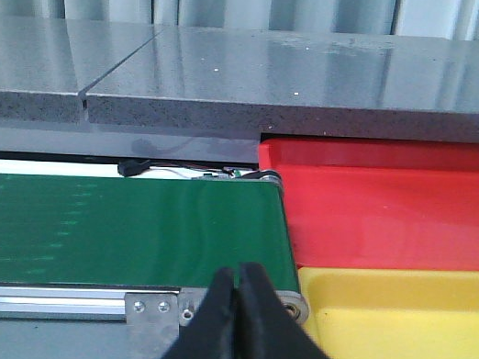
Input: In gripper coordinates, how is the yellow tray @ (429, 339) offset from the fingertips (centimetres)? Use a full sentence.
Output: It's 14.2 centimeters to the right, 16.1 centimeters down and 17.9 centimeters forward.
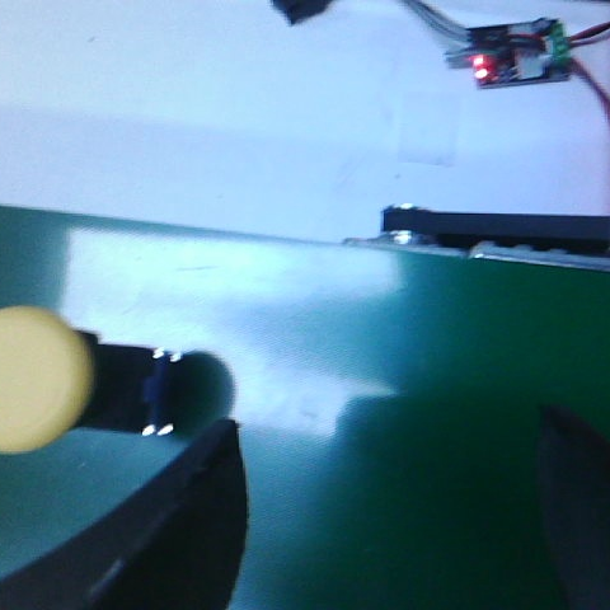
Input: In gripper coordinates, how is the small circuit board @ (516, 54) offset from the fingertips (centimetres)? Use a full sentence.
Output: It's 6.4 centimeters to the right, 7.1 centimeters up and 25.1 centimeters forward.
